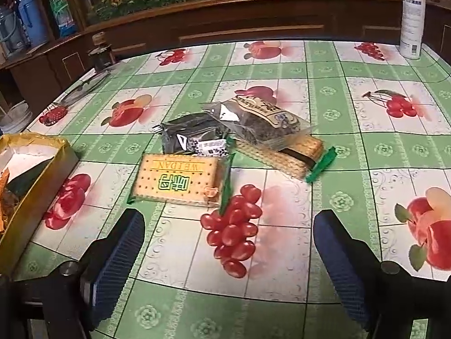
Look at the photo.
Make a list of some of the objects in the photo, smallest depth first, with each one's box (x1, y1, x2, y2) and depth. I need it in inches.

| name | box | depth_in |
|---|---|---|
| biscuit packet | [229, 135, 336, 183] | 10.0 |
| clear plastic snack bag | [202, 95, 312, 150] | 10.0 |
| biscuit packet | [127, 153, 232, 209] | 10.0 |

